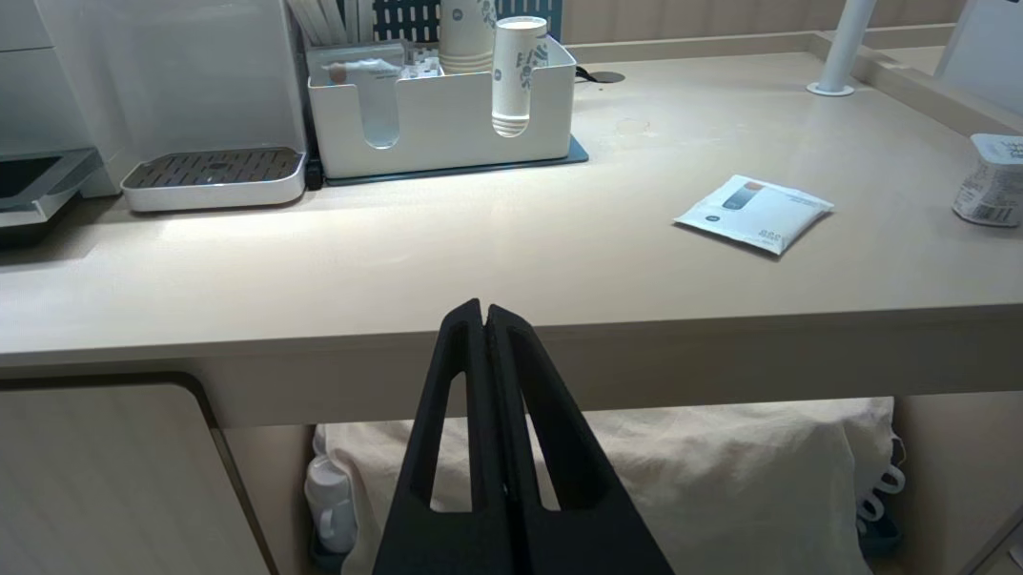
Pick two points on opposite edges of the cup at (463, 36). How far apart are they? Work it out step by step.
Actual size ≈ 6.3 cm
Edges: (439, 36), (494, 36)
Size in the image = 494 - 439 = 55 px
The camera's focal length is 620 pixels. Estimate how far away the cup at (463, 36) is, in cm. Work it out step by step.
Distance from the camera = focal length · actual size / size in the image = 620 · 6.3 / 55 = 71.0 cm
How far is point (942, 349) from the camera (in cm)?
49.2
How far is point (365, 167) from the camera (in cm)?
68.5
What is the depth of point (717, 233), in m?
0.554
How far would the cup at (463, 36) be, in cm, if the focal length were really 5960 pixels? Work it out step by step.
Distance from the camera = focal length · actual size / size in the image = 5960 · 6.3 / 55 = 682.7 cm
